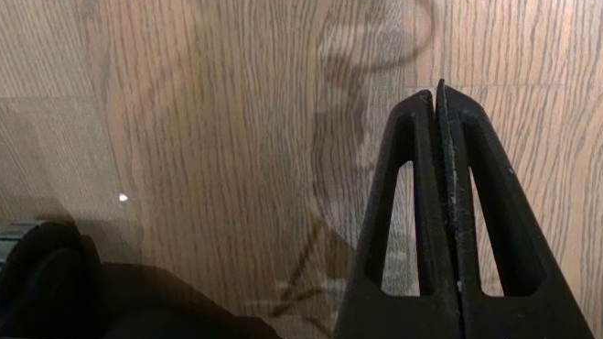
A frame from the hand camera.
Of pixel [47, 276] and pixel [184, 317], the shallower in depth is pixel [47, 276].
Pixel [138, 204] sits fifty-five centimetres from the camera.
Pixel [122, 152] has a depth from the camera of fifty-three centimetres.
